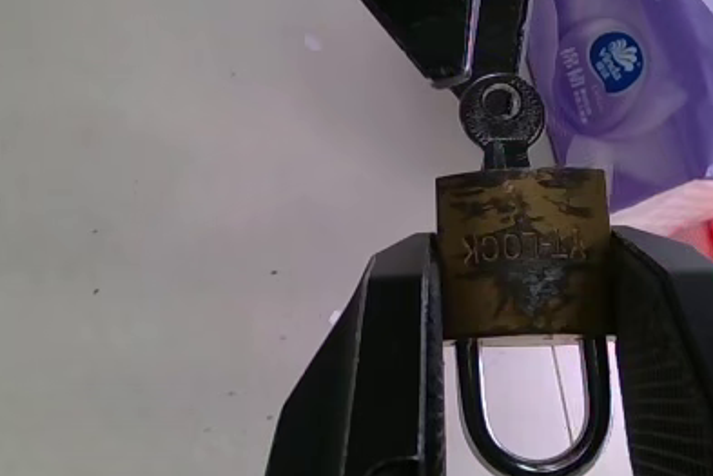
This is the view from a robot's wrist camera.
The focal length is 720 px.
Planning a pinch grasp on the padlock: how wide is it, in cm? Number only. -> 2.2
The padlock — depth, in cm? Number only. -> 9.5
